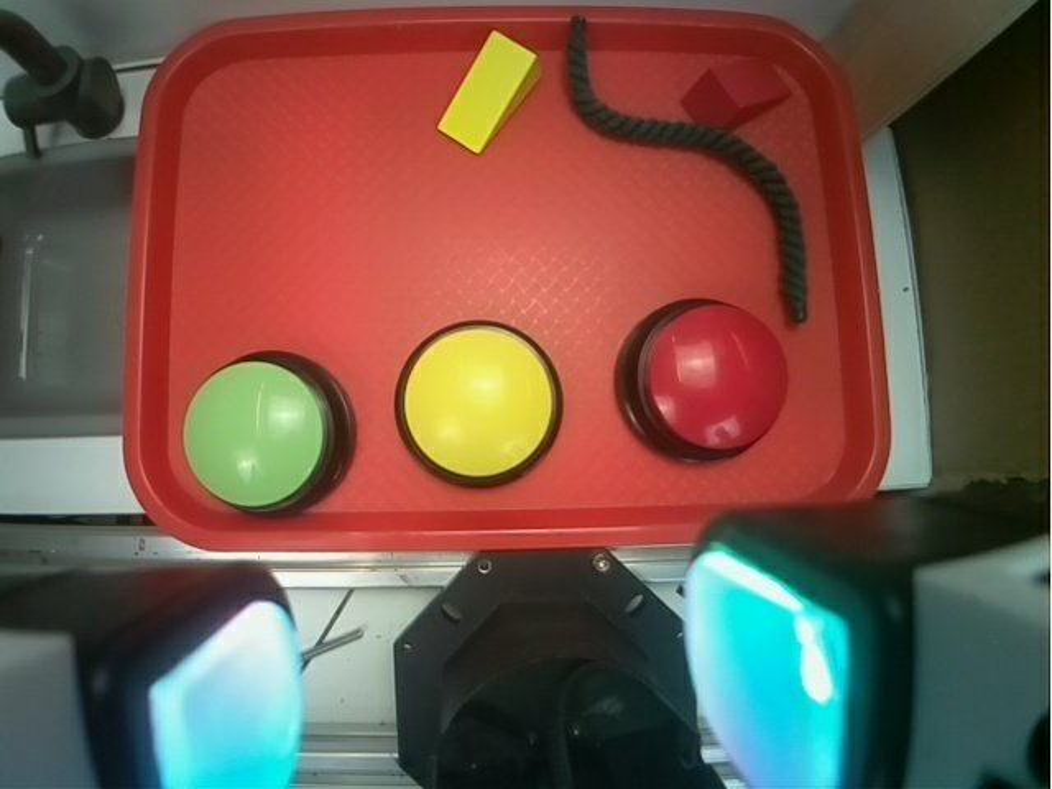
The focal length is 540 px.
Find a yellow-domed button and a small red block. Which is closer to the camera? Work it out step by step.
Yellow-domed button: pixel (477, 401), depth ≈ 26.2 cm
Small red block: pixel (733, 92), depth ≈ 29.3 cm
Compare the depths: 26.2 < 29.3
Answer: yellow-domed button
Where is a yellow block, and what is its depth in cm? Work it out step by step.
Pixel: (487, 92)
Endpoints: (461, 144), (520, 45)
Size in pixels = √((520 − 461)² + (144 − 45)²) = 115 px
Real size ≈ 6.1 cm
Depth = focal length × real size ÷ size in pixels = 540 × 6.1 ÷ 115 = 28.6 cm
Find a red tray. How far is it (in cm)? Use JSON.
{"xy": [327, 214], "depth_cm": 30.1}
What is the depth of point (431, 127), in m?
0.306
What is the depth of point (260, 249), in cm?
29.9
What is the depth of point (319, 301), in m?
0.298
